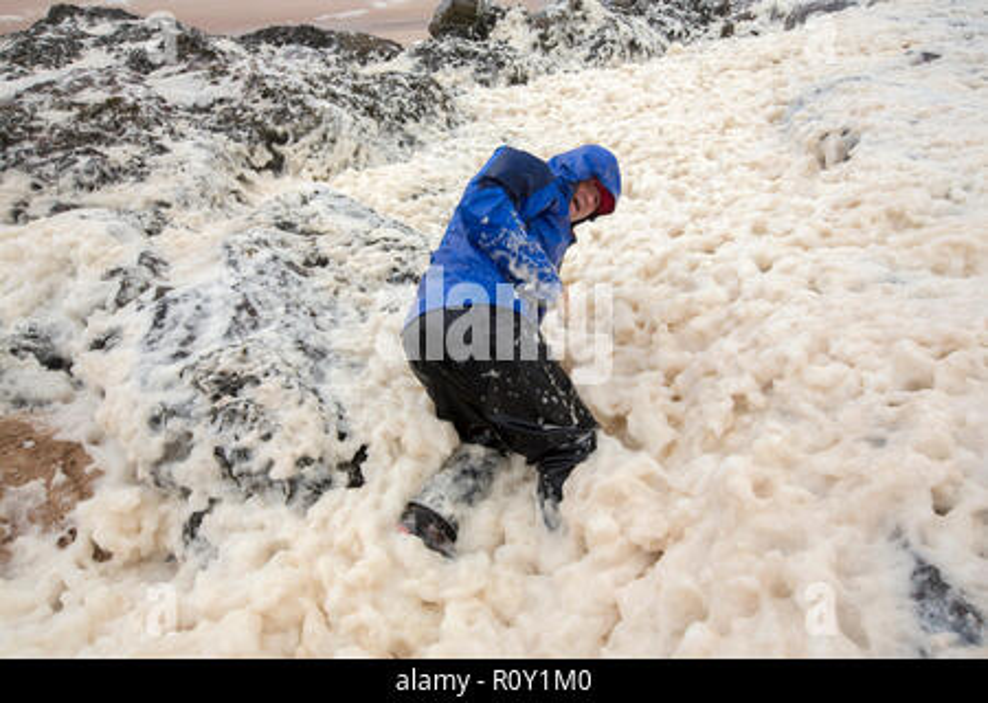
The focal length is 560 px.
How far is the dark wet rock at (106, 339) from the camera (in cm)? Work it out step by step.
Opposite edges: (89, 350), (120, 330)
True size ≈ 24.9 cm
Size in the image = sqrt((120 - 89)^2 + (350 - 330)^2) = 37 px
Distance from the camera = focal length * true size / size in the image = 560 * 24.9 / 37 = 376.9 cm
